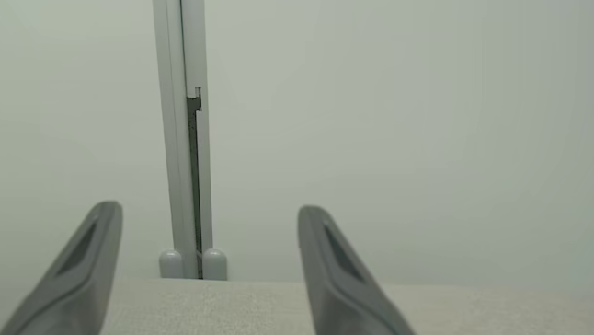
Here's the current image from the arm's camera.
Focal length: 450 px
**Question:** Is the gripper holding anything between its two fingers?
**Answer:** No, there is nothing held between the fingers.

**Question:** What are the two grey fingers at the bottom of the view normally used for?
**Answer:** They are normally used for gripping and picking up objects.

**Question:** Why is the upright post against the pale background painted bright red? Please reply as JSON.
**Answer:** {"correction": "The upright post is not bright red; it is grey."}

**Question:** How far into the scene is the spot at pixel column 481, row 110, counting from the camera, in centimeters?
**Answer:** 64.4cm

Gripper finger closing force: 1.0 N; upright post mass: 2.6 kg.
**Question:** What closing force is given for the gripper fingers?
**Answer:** The closing force given for the gripper fingers is 1.0 N.

